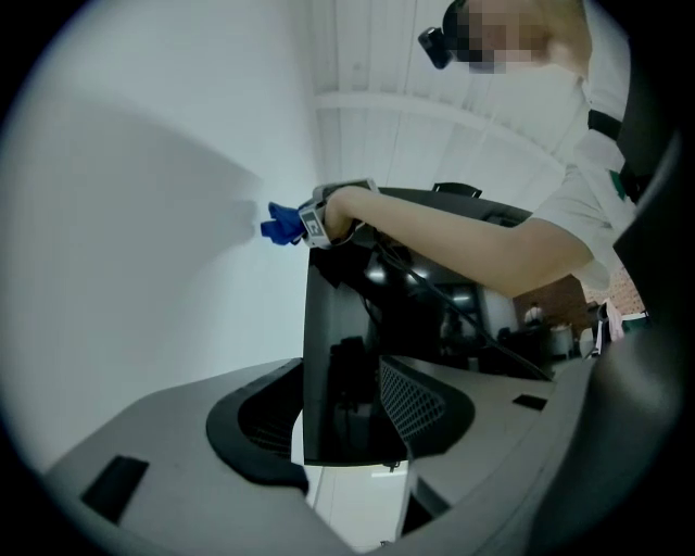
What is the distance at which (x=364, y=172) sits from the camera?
5.245 feet

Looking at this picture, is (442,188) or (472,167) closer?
(442,188)

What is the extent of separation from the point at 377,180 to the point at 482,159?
1.265 metres

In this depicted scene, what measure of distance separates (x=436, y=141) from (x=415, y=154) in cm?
24.8

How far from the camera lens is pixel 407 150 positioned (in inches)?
53.16

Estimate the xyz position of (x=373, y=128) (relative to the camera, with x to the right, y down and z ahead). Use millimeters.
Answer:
(224, -1323, 1168)

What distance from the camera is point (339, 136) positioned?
1.231 metres

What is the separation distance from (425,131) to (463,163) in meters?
0.623

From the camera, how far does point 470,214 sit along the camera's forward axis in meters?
0.440

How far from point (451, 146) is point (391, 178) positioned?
73.4 cm

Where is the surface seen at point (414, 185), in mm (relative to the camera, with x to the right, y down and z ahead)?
(793, -1095, 1744)

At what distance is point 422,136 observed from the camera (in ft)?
3.931

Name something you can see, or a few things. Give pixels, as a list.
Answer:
- blue cloth (280,225)
- TV (337,358)

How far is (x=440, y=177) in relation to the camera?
161.2 centimetres

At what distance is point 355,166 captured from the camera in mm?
1538

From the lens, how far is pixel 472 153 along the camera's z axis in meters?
1.265
